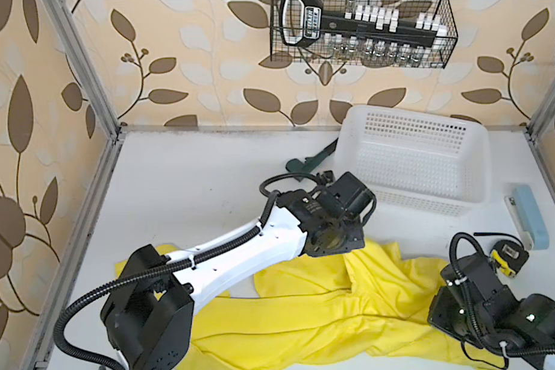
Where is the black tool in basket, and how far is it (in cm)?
(304, 17), 86.2 cm
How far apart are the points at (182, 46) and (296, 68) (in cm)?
28.3
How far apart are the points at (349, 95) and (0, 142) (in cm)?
79.3
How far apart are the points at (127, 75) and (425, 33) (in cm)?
73.5
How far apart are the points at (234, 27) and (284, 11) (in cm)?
20.9
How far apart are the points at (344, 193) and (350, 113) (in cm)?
51.0
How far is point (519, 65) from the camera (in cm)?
110.2
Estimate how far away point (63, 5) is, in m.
0.977
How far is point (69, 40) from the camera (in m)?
1.025
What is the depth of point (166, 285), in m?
0.502
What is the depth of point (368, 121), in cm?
116.1
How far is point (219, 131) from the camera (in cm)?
124.0
